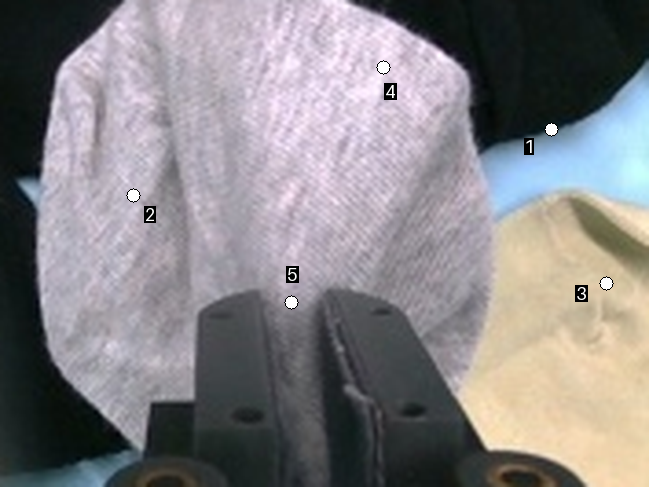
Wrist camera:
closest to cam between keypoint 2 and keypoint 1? Between keypoint 1 and keypoint 2, the nearer to the camera turns out to be keypoint 2.
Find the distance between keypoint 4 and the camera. Along the camera's viewing axis, keypoint 4 is 0.123 meters out.
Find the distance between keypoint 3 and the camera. Keypoint 3 sits 0.204 meters from the camera.
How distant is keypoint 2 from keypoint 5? The direct distance between keypoint 5 and keypoint 2 works out to 0.034 meters.
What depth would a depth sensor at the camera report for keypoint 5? In this image, the depth of keypoint 5 is roughly 0.109 meters.
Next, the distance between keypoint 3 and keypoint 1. The segment joining keypoint 3 and keypoint 1 has a length of 0.041 meters.
